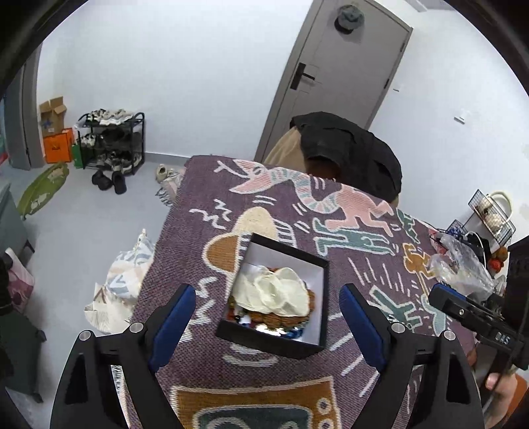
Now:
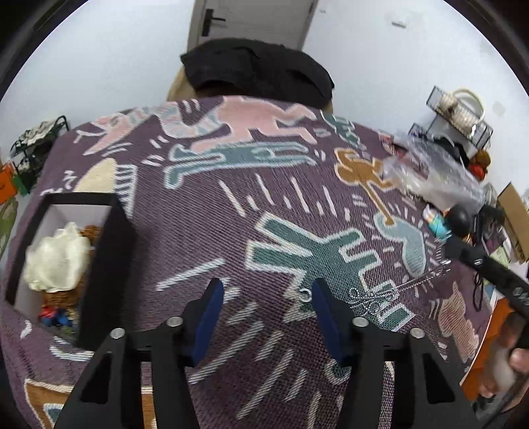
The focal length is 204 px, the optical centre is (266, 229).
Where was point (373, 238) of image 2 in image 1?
[419, 309]
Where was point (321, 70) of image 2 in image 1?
[397, 164]
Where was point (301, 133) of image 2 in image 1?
[384, 226]
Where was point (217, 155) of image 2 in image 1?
[343, 236]
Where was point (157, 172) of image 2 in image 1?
[308, 238]
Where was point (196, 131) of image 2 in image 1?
[323, 208]
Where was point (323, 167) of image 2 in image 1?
[397, 258]
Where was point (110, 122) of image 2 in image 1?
[253, 170]
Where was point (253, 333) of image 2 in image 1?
hidden
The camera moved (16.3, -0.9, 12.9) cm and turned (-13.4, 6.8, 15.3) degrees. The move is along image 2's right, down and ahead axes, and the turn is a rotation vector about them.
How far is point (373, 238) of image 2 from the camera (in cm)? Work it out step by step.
Match in image 1: (419, 309)
Lens distortion: too large to triangulate
Depth ~ 23.9 cm
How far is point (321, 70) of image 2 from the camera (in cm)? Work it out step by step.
Match in image 1: (397, 164)
Lens distortion: too large to triangulate
Depth ~ 50.0 cm
